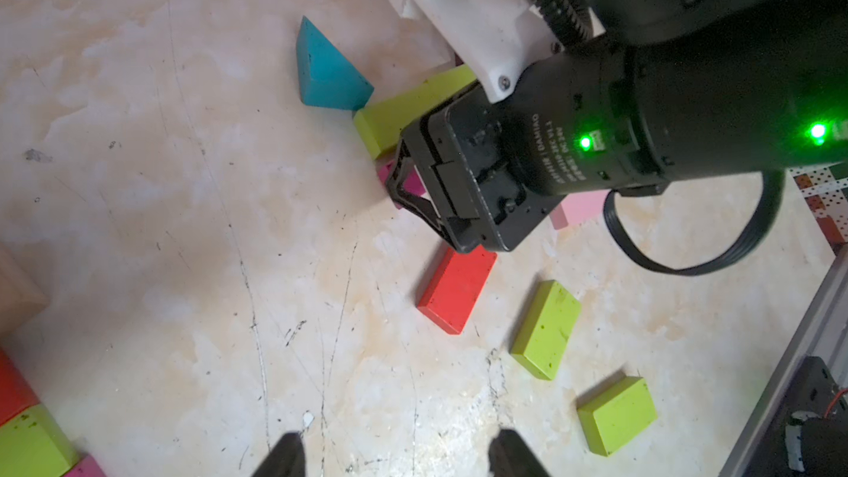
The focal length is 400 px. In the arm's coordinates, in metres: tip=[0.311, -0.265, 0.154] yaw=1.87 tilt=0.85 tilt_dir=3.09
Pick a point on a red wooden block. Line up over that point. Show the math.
Red wooden block: at (448, 299)
Spot straight below the gripper: (302, 405)
Gap right in the image ≈ 0.084 m
Gap up in the image ≈ 0.057 m
Image right, in the arm's axes = (cos(yaw), sin(yaw)) = (cos(1.87), sin(1.87)) = (-0.295, 0.956)
Image up, in the arm's axes = (-sin(yaw), cos(yaw)) = (-0.956, -0.295)
Move = gap right * image right + gap up * image up = 0.084 * (-0.295, 0.956) + 0.057 * (-0.956, -0.295) = (-0.079, 0.063) m
Target = tip + move = (0.311, -0.265) + (-0.079, 0.063) = (0.232, -0.202) m
Length of the move = sqrt((-0.079)^2 + 0.063^2) = 0.101 m
Already lined up (within 0.02 m)? 0.101 >= 0.02, so no
